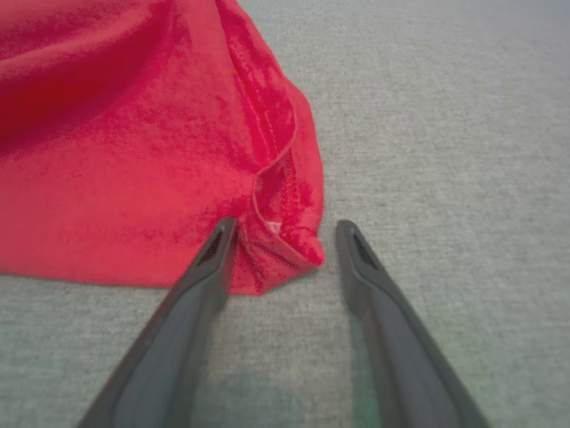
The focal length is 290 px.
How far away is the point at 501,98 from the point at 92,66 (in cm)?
18.4

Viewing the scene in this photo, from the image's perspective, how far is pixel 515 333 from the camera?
0.082 meters

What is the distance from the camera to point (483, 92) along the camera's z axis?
143mm

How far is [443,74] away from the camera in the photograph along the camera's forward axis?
0.496 ft

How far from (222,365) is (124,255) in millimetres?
47

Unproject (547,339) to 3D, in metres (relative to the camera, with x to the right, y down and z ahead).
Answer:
(0.077, 0.037, 0.081)

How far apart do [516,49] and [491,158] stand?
11.3 cm

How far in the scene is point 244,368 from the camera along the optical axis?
0.077 meters

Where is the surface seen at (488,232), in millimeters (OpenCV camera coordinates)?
(71, 6, 99)

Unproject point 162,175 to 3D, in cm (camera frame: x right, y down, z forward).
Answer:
(-4.5, -1.4, 10.6)

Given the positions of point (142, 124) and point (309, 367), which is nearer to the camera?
point (309, 367)

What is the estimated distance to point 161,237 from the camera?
0.096 meters

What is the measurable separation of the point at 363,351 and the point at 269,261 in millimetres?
37

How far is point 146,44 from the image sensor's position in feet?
0.371

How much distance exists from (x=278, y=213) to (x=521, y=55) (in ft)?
0.612

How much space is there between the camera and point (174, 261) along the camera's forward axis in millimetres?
92

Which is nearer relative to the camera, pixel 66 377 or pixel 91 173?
pixel 66 377

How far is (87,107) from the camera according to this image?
115 millimetres

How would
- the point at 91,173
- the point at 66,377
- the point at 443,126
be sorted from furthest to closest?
the point at 443,126 → the point at 91,173 → the point at 66,377

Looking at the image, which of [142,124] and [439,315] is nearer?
[439,315]

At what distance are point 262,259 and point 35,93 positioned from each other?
104mm

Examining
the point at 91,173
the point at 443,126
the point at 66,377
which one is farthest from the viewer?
the point at 443,126

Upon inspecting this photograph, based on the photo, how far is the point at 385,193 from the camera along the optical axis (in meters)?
0.107
